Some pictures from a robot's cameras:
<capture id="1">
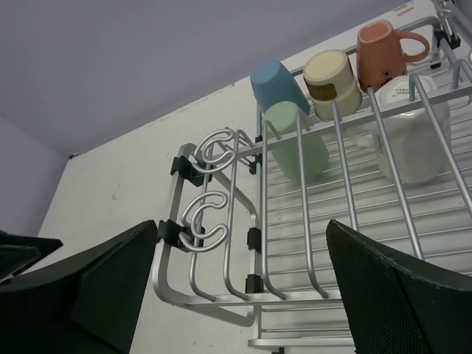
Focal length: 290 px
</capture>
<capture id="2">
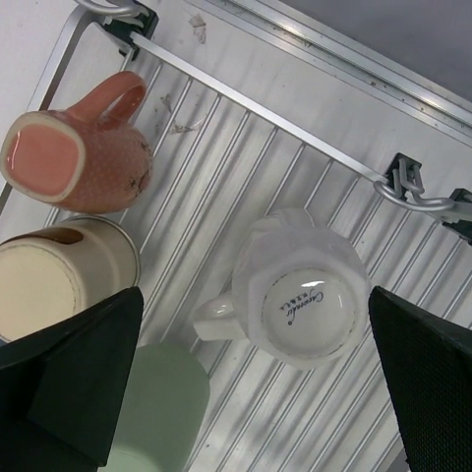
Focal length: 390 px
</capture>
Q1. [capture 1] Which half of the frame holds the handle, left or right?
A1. right

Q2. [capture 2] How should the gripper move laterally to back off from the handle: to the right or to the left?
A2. right

